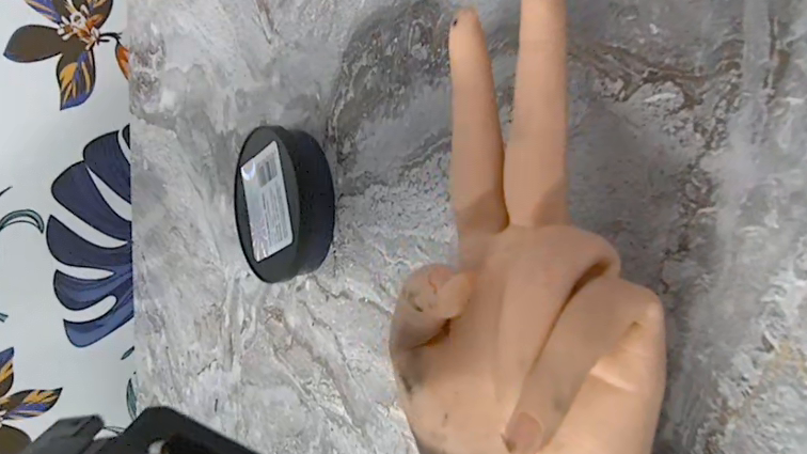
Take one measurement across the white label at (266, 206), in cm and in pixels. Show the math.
Physical span ≈ 5.2 cm
Edges: (258, 154), (274, 253)
Apparent span = √((274 - 258)² + (253 - 154)²) = 100 px
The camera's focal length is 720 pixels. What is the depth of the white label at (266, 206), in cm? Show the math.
Depth = focal length · physical span / apparent span = 720 · 5.2 / 100 = 37.4 cm
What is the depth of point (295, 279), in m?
0.413
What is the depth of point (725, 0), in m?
0.202
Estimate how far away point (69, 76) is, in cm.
69.3
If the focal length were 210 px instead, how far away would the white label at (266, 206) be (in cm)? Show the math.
Depth = focal length · physical span / apparent span = 210 · 5.2 / 100 = 10.9 cm
